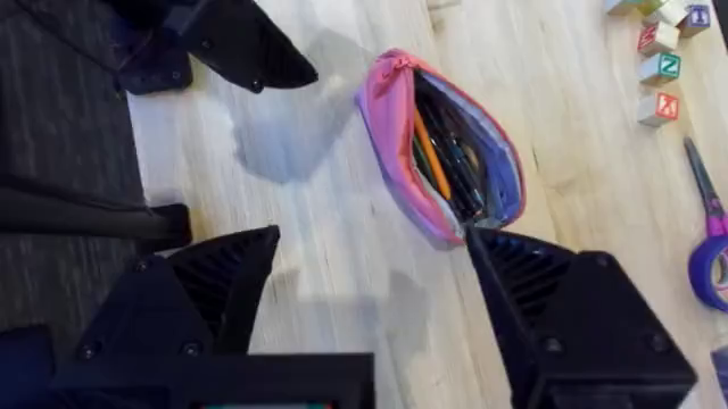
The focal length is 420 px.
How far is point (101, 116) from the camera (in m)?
1.296
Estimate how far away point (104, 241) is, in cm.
125.4
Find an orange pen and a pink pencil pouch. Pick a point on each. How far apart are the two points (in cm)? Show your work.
Orange pen: pixel (421, 130), depth ≈ 44.5 cm
Pink pencil pouch: pixel (403, 85), depth ≈ 41.0 cm
Offset in the image plane ≈ 4.4 cm
Depth offset = 44.5 - 41.0 = 3.5 cm
Distance = sqrt(offset in the image plane^2 + depth offset^2) = sqrt(4.4^2 + 3.5^2) = 5.6 cm
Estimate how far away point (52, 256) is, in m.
1.224
